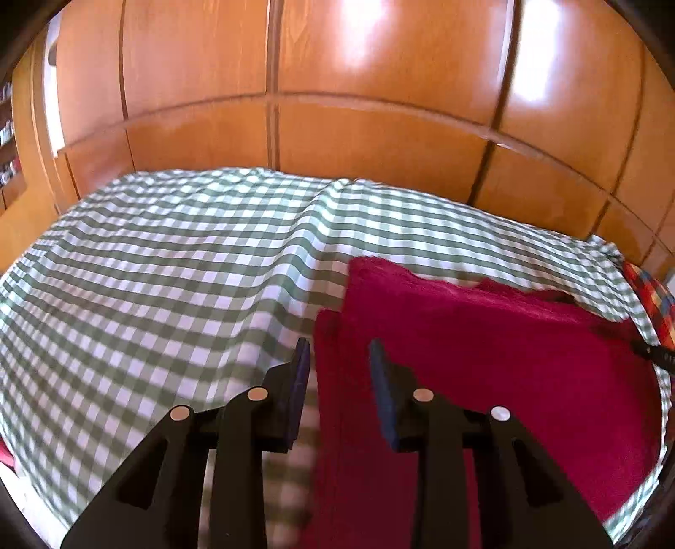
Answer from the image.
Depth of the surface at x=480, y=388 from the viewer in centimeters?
16.0
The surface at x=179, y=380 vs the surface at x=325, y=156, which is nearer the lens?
surface at x=179, y=380
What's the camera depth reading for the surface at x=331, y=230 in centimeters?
29.7
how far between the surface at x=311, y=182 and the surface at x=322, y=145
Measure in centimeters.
8.9
